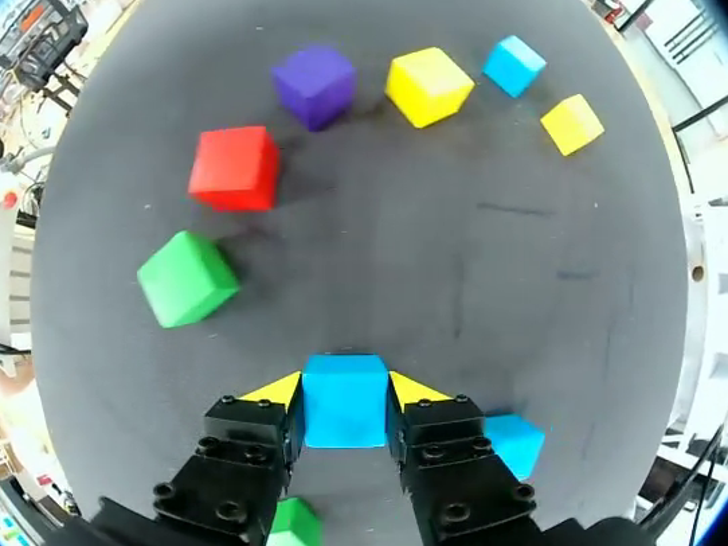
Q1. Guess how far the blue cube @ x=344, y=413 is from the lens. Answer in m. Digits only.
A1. 0.093

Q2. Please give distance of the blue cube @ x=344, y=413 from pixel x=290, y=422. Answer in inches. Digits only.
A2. 0.9

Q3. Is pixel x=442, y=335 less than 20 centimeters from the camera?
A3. yes

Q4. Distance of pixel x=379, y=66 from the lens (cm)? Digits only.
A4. 14.2

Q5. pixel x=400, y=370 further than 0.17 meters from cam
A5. no

